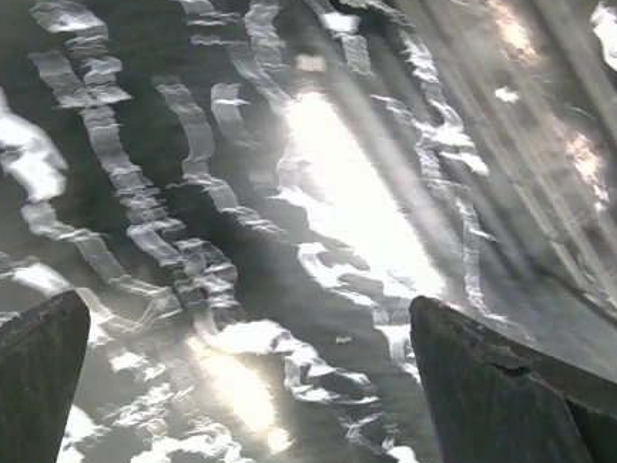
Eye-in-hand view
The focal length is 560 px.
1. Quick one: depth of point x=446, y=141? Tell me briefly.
Relative to the camera, point x=446, y=141 sits at a depth of 10.0 inches.
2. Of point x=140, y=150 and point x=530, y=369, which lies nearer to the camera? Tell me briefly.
Point x=140, y=150 and point x=530, y=369 differ in depth, and the closer of them is point x=530, y=369.
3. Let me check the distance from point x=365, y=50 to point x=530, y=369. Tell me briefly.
Taking depth into account, point x=365, y=50 and point x=530, y=369 are 6.9 inches apart.
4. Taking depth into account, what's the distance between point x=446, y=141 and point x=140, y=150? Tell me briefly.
The vector from point x=446, y=141 to point x=140, y=150 has a length of 5.3 inches.
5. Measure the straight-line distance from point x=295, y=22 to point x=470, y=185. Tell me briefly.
Between point x=295, y=22 and point x=470, y=185, the distance is 4.2 inches.
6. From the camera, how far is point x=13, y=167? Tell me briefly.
From where the picture was taken, point x=13, y=167 is about 8.5 inches away.
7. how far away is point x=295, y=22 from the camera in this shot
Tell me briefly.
In camera coordinates, point x=295, y=22 has a depth of 9.1 inches.
